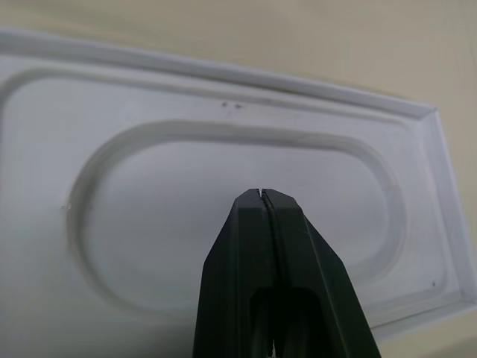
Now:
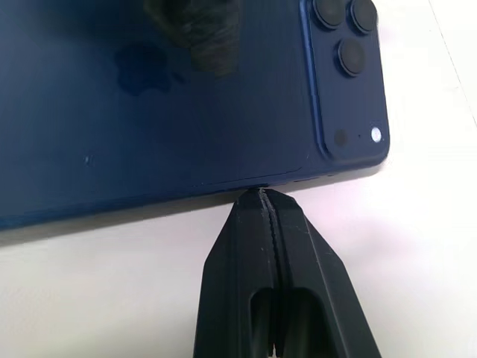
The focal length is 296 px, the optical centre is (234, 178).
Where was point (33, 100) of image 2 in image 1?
out of view
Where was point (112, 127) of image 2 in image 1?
out of view
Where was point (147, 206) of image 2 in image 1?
out of view
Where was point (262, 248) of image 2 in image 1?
on the gripper
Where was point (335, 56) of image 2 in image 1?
out of view
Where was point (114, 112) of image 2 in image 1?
out of view
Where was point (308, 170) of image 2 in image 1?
out of view
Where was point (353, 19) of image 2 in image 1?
out of view
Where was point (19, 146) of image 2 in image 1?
out of view
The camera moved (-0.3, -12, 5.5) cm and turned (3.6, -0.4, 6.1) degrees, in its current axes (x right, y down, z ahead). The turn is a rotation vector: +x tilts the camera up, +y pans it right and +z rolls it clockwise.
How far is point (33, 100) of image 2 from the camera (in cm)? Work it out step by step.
Same point in image 1: out of view, so can't triangulate
Estimated depth ≈ 7.8 cm
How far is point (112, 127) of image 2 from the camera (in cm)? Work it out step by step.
Same point in image 1: out of view, so can't triangulate
Estimated depth ≈ 8.4 cm
